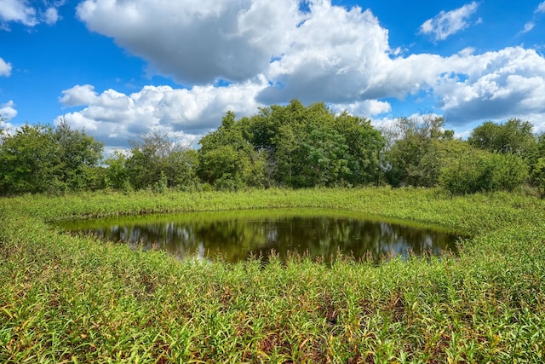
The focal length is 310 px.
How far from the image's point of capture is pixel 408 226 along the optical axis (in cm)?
1614

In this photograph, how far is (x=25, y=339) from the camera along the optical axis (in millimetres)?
3111

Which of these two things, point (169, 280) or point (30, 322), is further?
point (169, 280)

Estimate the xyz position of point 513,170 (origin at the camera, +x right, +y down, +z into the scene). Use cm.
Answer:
(1494, -74, 1916)

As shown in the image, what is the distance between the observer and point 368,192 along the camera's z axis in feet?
87.7

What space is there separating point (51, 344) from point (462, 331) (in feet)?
16.0

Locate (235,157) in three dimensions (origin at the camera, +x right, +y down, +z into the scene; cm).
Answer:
(-374, -249, 3123)

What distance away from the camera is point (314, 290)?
201 inches

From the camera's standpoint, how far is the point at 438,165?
2972 cm

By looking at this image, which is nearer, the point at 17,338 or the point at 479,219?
the point at 17,338

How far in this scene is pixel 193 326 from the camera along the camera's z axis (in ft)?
12.2

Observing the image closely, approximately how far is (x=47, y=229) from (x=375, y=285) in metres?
12.4

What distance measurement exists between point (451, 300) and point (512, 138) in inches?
1778

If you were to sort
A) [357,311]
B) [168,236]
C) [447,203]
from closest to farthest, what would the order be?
[357,311] < [168,236] < [447,203]

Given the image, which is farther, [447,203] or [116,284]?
[447,203]

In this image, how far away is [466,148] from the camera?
1262 inches

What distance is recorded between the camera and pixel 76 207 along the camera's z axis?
62.1 feet

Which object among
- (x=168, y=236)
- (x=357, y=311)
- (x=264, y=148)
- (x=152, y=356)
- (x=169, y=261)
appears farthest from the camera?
(x=264, y=148)

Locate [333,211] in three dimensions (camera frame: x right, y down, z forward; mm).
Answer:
(4404, 2156, 22391)

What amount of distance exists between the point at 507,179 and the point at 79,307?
904 inches

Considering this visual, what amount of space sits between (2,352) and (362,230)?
14.0m

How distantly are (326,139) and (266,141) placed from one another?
9.31m

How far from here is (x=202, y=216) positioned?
805 inches
